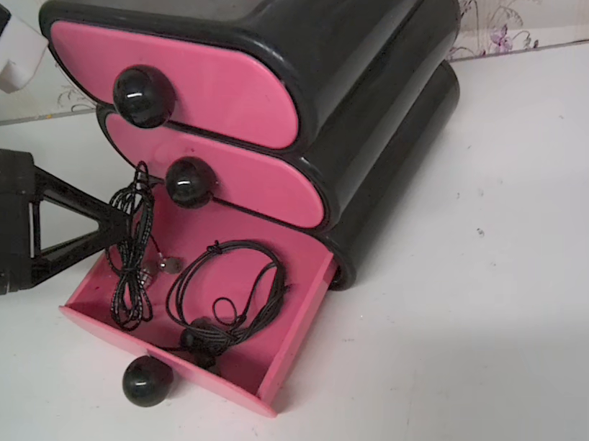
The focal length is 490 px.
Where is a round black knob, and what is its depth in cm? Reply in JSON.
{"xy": [143, 93], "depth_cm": 25.1}
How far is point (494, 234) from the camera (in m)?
0.357
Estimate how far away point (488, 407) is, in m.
0.286
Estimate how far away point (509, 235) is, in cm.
35.4
